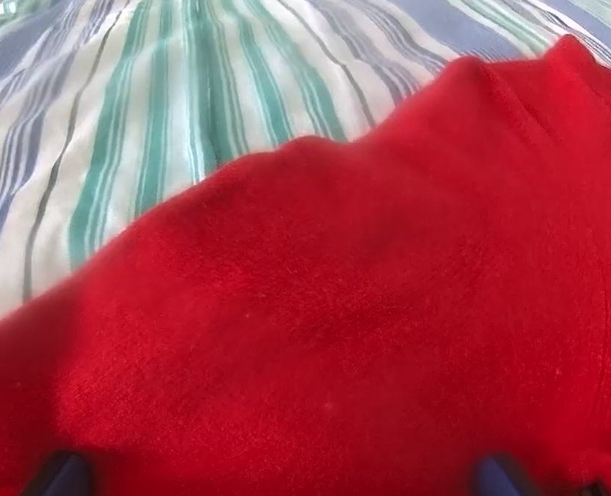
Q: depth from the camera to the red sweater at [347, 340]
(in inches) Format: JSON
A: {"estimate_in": 3.4}
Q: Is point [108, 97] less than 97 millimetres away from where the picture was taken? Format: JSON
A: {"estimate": false}
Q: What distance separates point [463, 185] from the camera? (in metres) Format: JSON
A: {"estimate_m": 0.125}
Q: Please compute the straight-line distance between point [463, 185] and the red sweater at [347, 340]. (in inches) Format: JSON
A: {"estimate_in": 2.5}
